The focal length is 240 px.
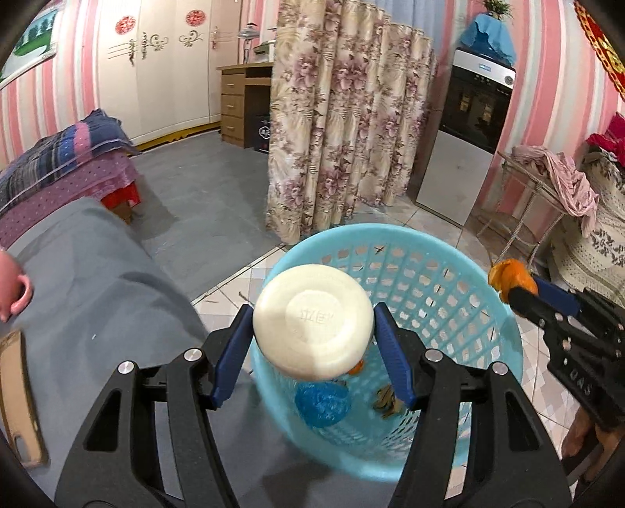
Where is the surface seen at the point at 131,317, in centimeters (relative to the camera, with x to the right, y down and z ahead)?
(-15.2, 5.8, 15.5)

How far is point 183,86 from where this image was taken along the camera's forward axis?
70.58 inches

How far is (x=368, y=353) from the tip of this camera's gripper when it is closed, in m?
0.311

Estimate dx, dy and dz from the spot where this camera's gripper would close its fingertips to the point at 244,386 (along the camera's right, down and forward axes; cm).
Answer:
(-4.8, 6.3, 1.6)

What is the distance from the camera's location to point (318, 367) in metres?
0.099

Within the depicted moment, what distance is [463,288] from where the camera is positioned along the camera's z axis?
9.41 inches

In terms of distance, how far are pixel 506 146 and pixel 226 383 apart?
1556 millimetres

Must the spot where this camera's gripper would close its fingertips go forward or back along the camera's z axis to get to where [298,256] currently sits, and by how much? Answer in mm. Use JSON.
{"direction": "forward", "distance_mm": 93}

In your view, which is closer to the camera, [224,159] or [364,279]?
[364,279]

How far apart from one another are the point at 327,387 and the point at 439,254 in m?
0.213

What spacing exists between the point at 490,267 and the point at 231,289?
4.085ft

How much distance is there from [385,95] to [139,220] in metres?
1.330

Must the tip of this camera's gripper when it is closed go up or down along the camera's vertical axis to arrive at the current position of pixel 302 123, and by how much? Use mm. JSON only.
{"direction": "up", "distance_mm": 385}

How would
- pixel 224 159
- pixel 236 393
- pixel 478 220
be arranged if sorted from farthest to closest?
pixel 224 159, pixel 478 220, pixel 236 393

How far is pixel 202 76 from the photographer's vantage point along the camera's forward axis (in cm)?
187.3

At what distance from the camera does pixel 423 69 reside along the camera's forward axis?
777 mm

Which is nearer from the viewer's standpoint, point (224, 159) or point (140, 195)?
point (140, 195)

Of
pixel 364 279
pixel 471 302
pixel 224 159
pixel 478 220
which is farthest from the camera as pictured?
pixel 224 159

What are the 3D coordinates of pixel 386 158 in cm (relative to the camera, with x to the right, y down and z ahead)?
(33.8, -40.8, 101.0)

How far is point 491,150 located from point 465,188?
0.925 ft

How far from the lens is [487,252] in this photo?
111.7cm

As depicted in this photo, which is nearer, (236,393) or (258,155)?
(236,393)

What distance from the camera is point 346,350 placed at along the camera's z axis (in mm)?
101

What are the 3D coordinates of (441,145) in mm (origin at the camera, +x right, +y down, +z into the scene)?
(705, -565, 1096)

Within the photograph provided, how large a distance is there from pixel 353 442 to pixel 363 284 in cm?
24.0

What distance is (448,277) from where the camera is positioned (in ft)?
0.834

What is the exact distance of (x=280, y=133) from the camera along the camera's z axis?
2.161ft
